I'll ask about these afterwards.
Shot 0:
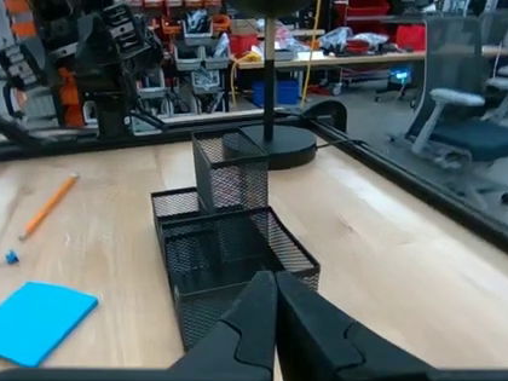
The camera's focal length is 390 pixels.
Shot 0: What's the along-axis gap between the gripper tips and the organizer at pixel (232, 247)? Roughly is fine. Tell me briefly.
Around 0.24m forward.
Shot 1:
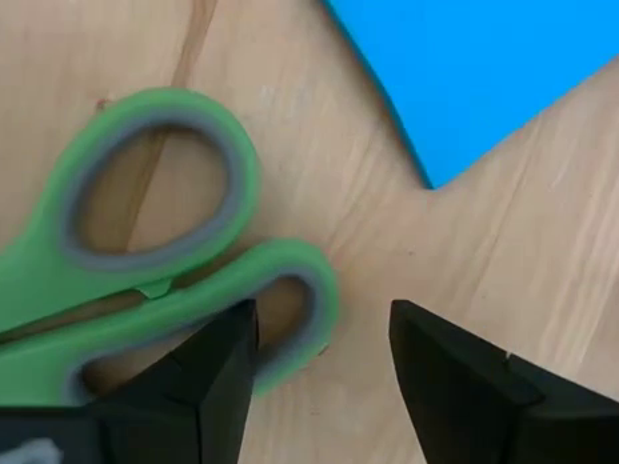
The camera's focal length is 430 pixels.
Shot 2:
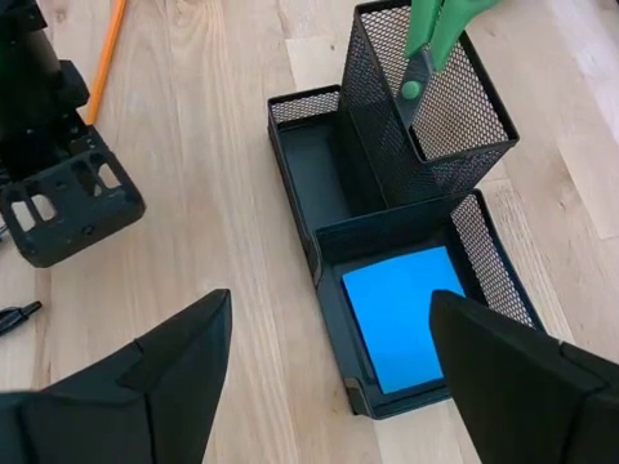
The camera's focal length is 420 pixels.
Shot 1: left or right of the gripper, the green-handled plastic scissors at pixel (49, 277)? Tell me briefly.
Should be left.
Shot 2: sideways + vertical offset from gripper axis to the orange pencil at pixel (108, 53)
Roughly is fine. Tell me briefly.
Move 0.15m left and 0.07m up.
